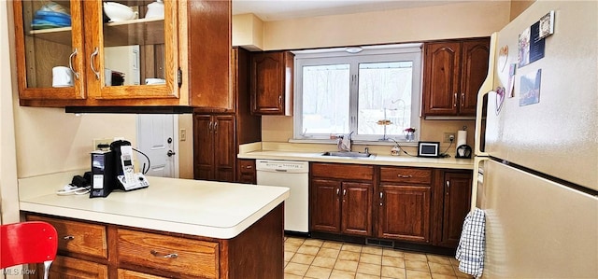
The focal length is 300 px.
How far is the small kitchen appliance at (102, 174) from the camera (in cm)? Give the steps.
Opposite edges: (101, 151), (101, 197)
Real size ~ 23.3 cm
Size in the image = 197 - 151 = 46 px
Depth = focal length * real size / size in the image = 300 * 23.3 / 46 = 152.0 cm
